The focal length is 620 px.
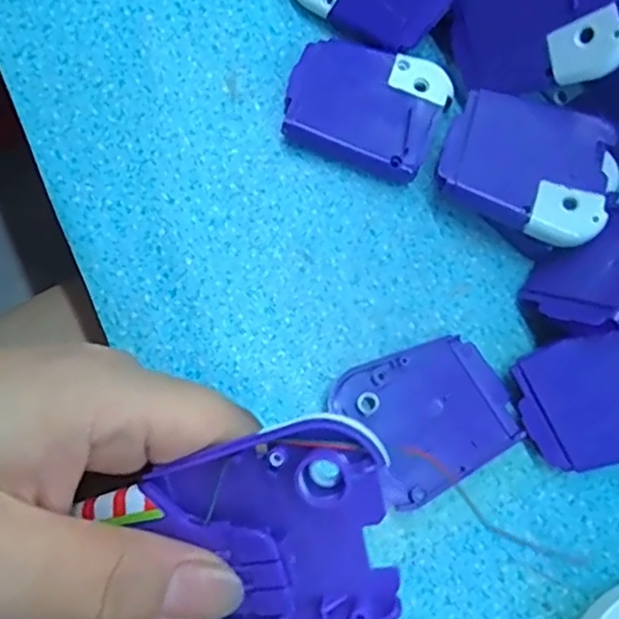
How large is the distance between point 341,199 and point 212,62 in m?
0.079

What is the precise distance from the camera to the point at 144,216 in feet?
0.788

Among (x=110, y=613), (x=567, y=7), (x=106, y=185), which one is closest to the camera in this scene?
(x=110, y=613)

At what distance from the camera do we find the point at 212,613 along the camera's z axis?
0.143 metres

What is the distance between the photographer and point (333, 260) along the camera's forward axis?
0.243 m

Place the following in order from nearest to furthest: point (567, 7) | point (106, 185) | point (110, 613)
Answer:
1. point (110, 613)
2. point (567, 7)
3. point (106, 185)

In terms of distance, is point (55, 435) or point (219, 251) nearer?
point (55, 435)

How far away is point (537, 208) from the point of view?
22.5cm

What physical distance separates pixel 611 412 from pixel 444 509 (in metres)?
0.069

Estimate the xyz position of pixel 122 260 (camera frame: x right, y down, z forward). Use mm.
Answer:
(-71, -19, 236)

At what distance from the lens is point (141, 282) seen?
23.5cm

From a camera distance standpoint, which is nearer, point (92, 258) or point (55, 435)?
point (55, 435)

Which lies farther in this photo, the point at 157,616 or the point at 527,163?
the point at 527,163

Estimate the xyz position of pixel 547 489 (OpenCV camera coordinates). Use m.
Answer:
(0.089, 0.067, 0.232)

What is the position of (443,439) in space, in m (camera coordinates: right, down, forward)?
(0.049, 0.048, 0.227)

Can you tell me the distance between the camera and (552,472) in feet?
0.764

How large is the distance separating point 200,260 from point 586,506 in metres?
0.173

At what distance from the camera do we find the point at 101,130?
0.807 ft

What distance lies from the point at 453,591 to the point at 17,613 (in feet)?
0.493

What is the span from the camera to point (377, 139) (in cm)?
24.1

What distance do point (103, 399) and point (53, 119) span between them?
153mm

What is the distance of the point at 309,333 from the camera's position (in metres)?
0.236

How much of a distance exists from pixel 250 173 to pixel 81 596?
0.166 metres
